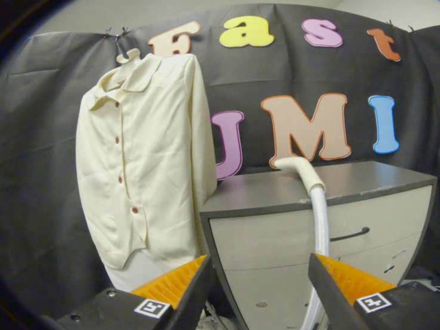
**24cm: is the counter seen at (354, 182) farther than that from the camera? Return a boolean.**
True

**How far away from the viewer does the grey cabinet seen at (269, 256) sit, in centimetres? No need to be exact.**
34cm

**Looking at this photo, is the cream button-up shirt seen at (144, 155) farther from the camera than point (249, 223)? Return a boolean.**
True

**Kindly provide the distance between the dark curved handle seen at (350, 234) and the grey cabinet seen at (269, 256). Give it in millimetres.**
176mm

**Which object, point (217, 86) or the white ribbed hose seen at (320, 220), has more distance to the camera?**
Point (217, 86)

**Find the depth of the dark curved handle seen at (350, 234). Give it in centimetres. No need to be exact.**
31cm

